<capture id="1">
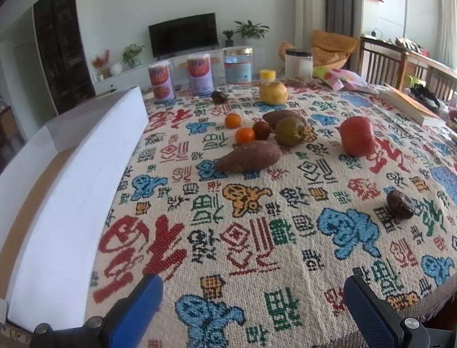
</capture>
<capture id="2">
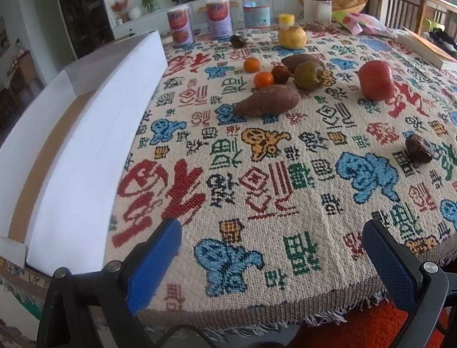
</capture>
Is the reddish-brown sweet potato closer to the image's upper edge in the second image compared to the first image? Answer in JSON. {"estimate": "yes"}
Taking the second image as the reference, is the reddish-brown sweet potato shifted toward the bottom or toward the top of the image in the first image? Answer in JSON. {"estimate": "toward the bottom"}
